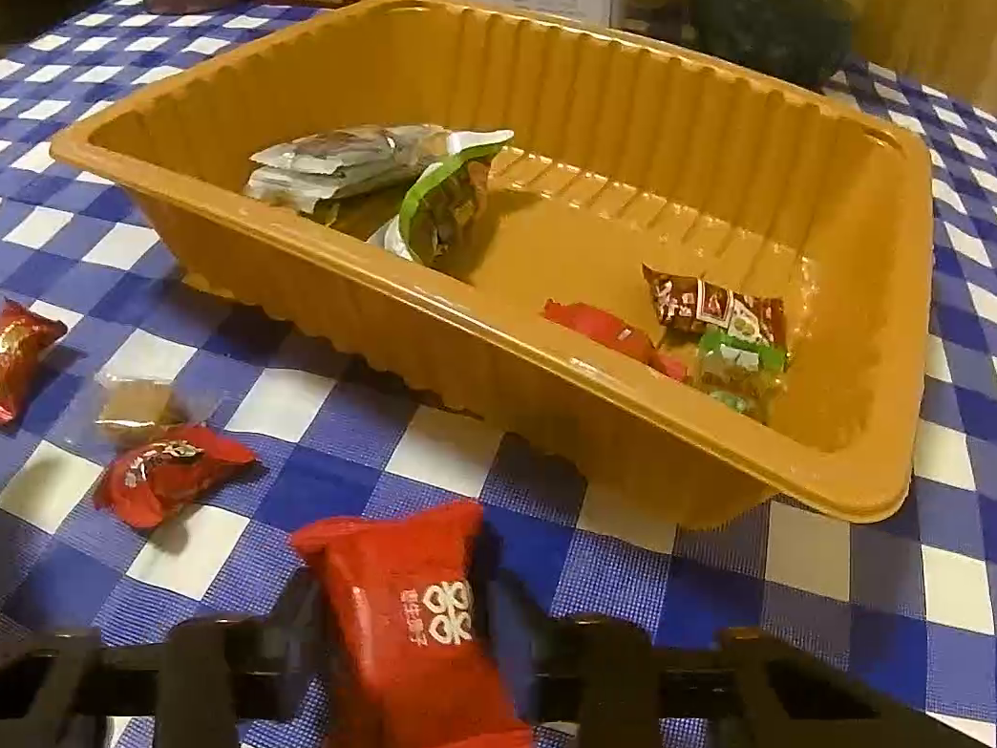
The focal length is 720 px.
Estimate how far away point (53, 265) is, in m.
0.275
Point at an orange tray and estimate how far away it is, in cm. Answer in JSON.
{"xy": [669, 159], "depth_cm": 28.3}
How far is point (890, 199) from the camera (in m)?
0.203
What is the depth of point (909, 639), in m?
0.155
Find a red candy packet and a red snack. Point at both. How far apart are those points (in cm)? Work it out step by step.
Red candy packet: at (11, 348), depth ≈ 21.8 cm
Red snack: at (165, 473), depth ≈ 18.7 cm
Offset in the image plane ≈ 8.0 cm
Depth offset = 21.8 − 18.7 = 3.1 cm
Total distance = √(offset in the image plane² + depth offset²) = √(8.0² + 3.1²) = 8.6 cm
